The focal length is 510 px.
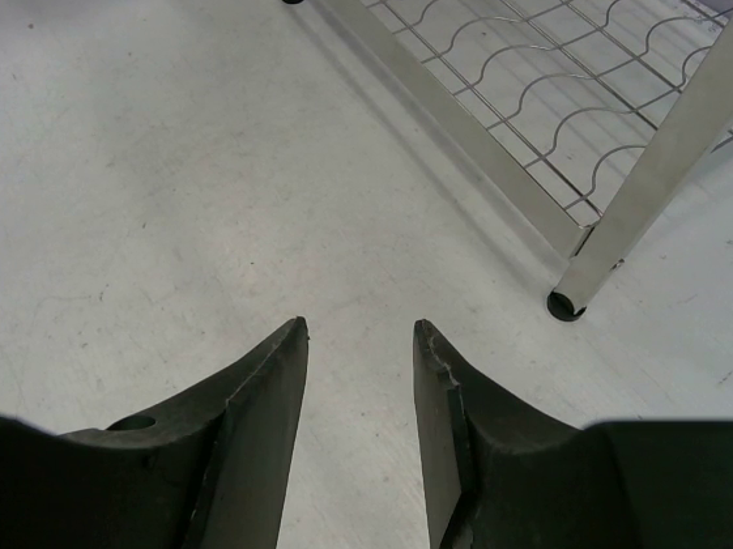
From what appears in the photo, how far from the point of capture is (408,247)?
34.5cm

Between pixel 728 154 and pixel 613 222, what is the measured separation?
214mm

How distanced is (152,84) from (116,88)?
0.029m

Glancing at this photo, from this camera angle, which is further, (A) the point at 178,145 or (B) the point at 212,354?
(A) the point at 178,145

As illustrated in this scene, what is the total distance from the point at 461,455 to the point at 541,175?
1.115 ft

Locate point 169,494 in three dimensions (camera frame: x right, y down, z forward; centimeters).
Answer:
(-2.1, 2.3, 5.4)

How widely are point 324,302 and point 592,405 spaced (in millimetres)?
171

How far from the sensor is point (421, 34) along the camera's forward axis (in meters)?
0.450

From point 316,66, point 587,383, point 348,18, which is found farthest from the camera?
point 316,66

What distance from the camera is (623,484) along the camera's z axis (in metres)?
0.031

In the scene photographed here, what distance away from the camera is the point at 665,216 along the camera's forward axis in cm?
35.3

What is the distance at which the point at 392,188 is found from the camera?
14.55 inches

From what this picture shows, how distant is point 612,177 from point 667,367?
0.145 metres

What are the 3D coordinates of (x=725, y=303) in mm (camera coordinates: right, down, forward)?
(231, 19, 319)

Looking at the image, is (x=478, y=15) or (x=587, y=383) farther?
(x=478, y=15)

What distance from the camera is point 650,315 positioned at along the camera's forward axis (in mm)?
317

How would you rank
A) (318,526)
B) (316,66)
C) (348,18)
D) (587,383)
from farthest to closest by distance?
(316,66) → (348,18) → (587,383) → (318,526)

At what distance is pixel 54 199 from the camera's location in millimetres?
372

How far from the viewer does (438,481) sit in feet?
0.290

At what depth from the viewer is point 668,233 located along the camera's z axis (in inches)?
13.63

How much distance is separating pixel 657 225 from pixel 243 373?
0.341m

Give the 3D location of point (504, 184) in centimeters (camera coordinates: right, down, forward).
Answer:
(8.2, -5.3, 30.2)

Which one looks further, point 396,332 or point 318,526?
point 396,332
